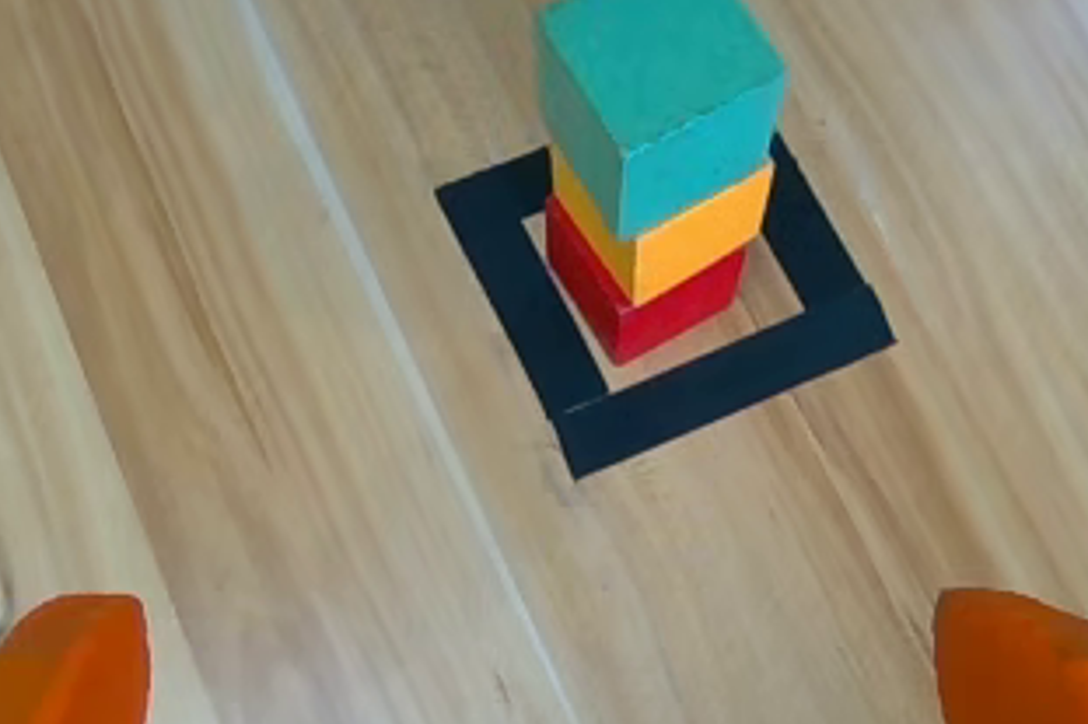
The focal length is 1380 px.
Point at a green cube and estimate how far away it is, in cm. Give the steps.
Pixel: (655, 64)
Edges: (554, 141), (761, 31)
Apparent size = √((761 − 554)² + (141 − 31)²) = 234 px
True size ≈ 5.3 cm
Distance = focal length × true size / apparent size = 1380 × 5.3 / 234 = 31.3 cm
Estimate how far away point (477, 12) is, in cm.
43.1
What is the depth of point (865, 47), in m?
0.420
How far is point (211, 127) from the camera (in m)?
0.427
